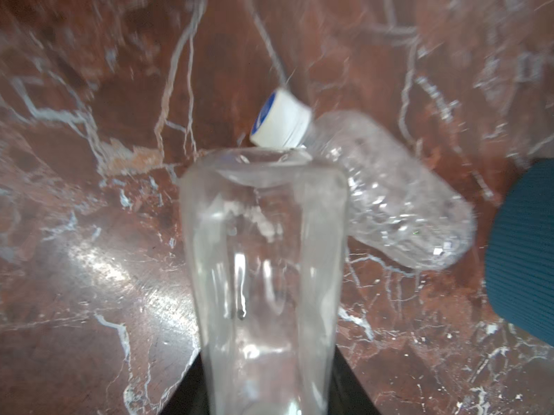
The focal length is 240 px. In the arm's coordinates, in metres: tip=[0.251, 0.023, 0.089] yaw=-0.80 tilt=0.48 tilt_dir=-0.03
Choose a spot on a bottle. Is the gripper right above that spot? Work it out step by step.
Bottle: at (412, 217)
Spot straight below the gripper: (231, 267)
Offset right in the image ≈ 0.098 m
Offset up in the image ≈ 0.037 m
Image right, in the arm's axes = (cos(yaw), sin(yaw)) = (cos(-0.80), sin(-0.80)) = (0.697, -0.717)
Image up, in the arm's axes = (-sin(yaw), cos(yaw)) = (0.717, 0.697)
Move = offset right × image right + offset up × image up = 0.098 × (0.697, -0.717) + 0.037 × (0.717, 0.697) = (0.095, -0.044) m
New position = tip + move = (0.251, 0.023) + (0.095, -0.044) = (0.346, -0.021) m
Distance to move = √(0.095² + (-0.044)²) = 0.105 m
Lined up (within 0.02 m)? 0.105 ≥ 0.02, so no
